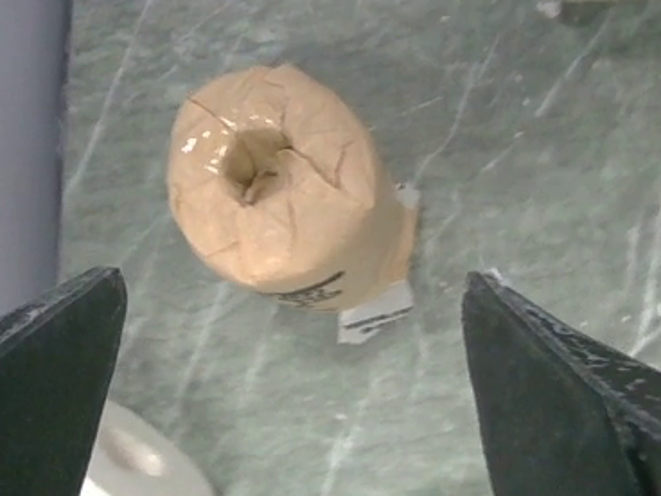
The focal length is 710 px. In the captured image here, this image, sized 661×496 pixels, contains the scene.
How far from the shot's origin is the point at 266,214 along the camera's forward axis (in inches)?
12.41

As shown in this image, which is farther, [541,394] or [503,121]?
[503,121]

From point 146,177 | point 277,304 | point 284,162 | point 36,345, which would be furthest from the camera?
point 146,177

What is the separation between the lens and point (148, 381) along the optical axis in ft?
1.447

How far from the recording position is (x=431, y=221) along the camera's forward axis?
0.421m

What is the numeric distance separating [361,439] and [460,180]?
161 mm

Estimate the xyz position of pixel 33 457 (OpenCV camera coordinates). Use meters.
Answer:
(-0.047, 0.033, 0.112)

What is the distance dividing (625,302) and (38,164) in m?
0.382

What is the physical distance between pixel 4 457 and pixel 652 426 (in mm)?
86

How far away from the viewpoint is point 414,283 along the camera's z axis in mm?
418

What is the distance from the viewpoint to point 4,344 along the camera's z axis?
104 millimetres

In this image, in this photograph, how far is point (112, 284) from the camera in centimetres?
15.3

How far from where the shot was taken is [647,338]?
39.0cm

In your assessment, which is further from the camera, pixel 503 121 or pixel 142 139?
pixel 142 139

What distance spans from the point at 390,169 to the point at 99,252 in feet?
0.645

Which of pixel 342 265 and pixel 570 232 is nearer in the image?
pixel 342 265

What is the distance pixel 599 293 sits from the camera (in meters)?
0.398

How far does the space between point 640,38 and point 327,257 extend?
0.244m

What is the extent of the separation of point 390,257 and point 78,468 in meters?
0.280

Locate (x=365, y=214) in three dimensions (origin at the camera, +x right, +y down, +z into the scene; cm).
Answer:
(1.5, -1.5, 31.1)

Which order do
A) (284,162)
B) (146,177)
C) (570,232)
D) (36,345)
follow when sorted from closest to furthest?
(36,345) → (284,162) → (570,232) → (146,177)

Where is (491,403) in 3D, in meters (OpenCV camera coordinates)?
(0.032, 0.031, 0.142)

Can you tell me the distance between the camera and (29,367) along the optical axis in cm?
11.0
